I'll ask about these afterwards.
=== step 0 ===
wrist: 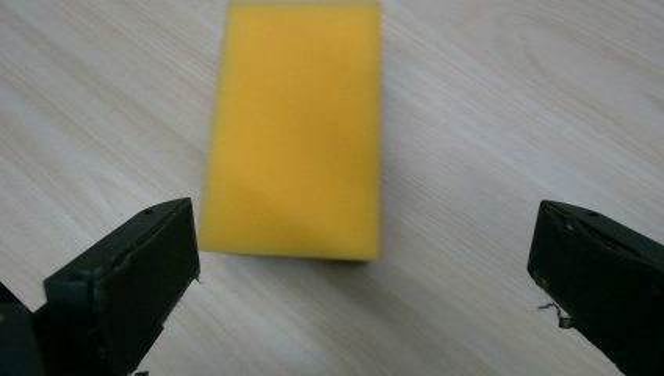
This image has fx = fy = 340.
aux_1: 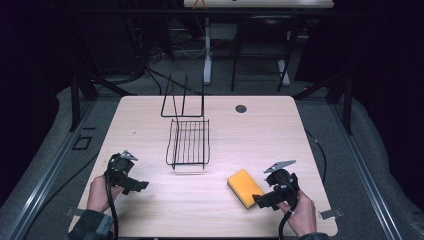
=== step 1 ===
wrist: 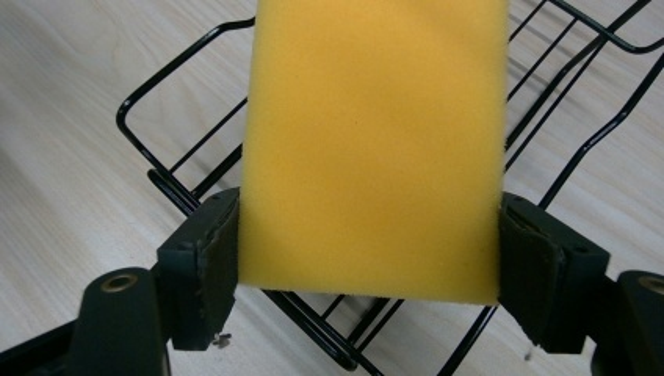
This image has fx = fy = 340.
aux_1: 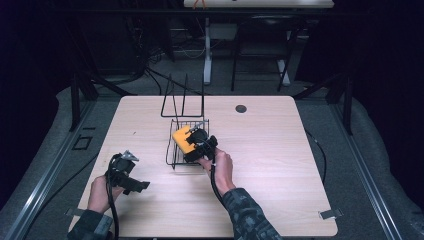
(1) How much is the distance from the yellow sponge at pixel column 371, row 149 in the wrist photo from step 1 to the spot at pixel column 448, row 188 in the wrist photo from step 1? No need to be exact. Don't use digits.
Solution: two centimetres
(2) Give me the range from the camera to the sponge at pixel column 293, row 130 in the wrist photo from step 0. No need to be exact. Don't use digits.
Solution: thirteen centimetres
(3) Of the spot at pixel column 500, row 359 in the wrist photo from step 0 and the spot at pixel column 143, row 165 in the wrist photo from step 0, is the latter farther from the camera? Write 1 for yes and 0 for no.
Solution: 1
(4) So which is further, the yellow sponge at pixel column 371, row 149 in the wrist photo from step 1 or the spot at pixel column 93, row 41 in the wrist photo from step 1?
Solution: the spot at pixel column 93, row 41 in the wrist photo from step 1
